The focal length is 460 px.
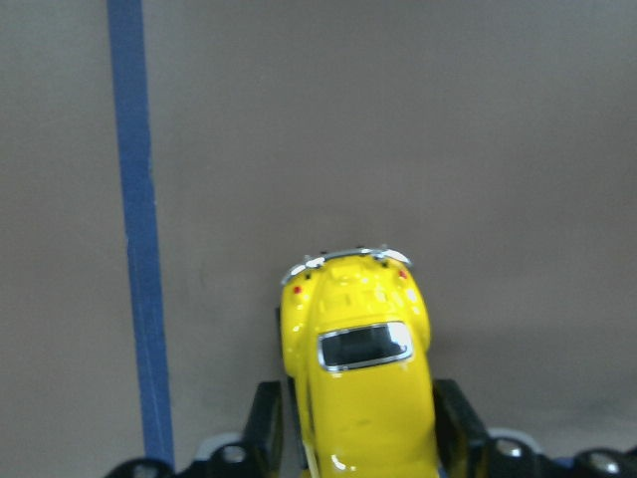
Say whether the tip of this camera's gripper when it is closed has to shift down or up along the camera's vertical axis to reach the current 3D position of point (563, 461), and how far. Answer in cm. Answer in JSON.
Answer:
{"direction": "down", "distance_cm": 3.1}

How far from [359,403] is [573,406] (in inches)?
4.16

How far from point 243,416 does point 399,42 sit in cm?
13.9

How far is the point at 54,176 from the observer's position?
0.478 ft

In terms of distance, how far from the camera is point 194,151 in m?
0.148

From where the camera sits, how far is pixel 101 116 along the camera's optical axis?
14.4 cm

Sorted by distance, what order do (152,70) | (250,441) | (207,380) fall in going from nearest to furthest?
(250,441) → (152,70) → (207,380)

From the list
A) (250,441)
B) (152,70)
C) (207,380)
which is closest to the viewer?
(250,441)

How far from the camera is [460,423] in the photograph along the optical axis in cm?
12.6

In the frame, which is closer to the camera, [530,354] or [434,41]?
[434,41]

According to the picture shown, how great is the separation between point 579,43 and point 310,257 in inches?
4.51

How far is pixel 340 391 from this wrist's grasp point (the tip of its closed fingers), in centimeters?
4.0

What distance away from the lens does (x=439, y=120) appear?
0.503ft

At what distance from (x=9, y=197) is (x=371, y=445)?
13.3 cm

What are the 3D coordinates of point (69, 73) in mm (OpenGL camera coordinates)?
(-77, 51, -140)

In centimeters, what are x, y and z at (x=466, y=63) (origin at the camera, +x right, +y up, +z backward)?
(4.7, 5.7, -15.1)

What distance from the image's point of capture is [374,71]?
14.9 cm

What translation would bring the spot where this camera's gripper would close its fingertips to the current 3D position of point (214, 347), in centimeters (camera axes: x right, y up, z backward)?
(-4.9, 2.0, -0.1)

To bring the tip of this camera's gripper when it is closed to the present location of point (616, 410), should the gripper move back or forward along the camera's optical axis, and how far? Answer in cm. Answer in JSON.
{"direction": "forward", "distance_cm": 2.1}

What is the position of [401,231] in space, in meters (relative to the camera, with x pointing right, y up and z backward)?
(0.028, 0.003, -0.159)

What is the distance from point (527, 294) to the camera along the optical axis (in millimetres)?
168

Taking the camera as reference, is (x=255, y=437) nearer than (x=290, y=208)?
Yes

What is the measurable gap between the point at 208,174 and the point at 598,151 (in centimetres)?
13.4

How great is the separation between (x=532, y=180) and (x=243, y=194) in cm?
9.9

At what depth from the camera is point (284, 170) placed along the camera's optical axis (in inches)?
5.98

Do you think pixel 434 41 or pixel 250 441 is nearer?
pixel 250 441

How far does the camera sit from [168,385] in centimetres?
16.2
